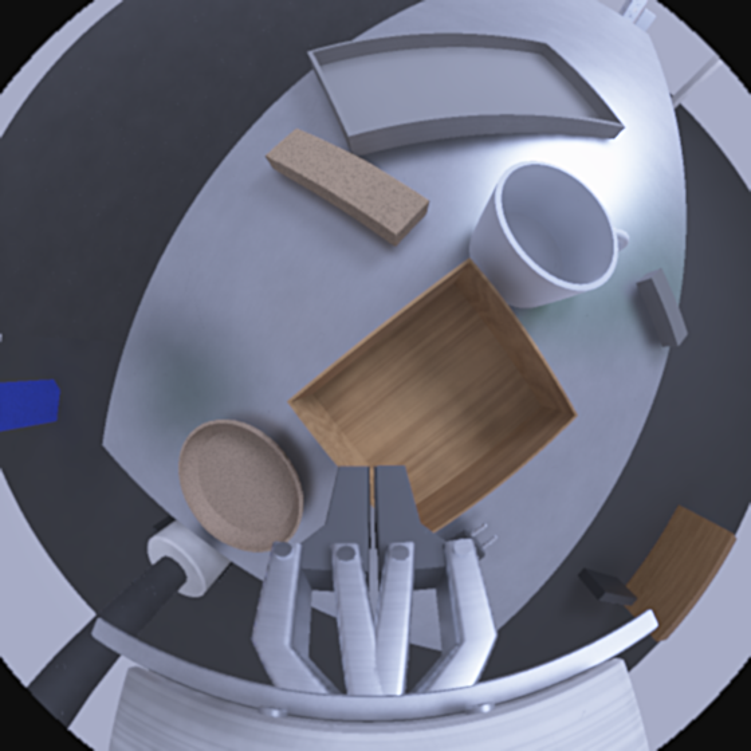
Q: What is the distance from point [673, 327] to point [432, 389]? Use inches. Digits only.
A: 10.7
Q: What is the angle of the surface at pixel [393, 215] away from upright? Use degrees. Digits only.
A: 90
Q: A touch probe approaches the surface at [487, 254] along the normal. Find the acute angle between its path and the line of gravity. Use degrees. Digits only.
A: 88
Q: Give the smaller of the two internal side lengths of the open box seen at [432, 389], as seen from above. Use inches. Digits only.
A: 4.9
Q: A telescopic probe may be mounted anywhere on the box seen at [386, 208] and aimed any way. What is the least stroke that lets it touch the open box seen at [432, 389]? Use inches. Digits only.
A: 2.0
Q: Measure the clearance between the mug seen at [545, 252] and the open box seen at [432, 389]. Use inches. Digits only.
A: 0.6
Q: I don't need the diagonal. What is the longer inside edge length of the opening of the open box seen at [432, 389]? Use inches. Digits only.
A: 5.6
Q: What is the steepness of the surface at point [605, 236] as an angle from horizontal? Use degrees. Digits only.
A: 89
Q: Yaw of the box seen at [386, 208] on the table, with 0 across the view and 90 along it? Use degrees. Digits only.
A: 40
